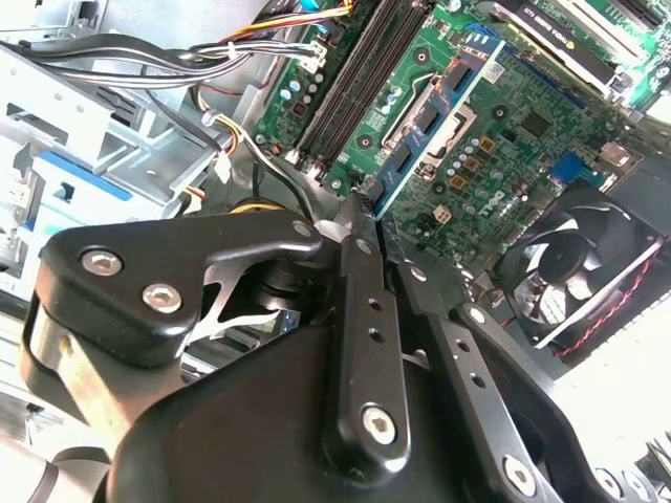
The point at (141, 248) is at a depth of 83 mm.
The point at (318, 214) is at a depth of 378 mm.
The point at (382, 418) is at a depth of 67 mm.
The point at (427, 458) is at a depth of 71 mm.
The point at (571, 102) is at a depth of 311 mm.
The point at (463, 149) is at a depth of 331 mm.
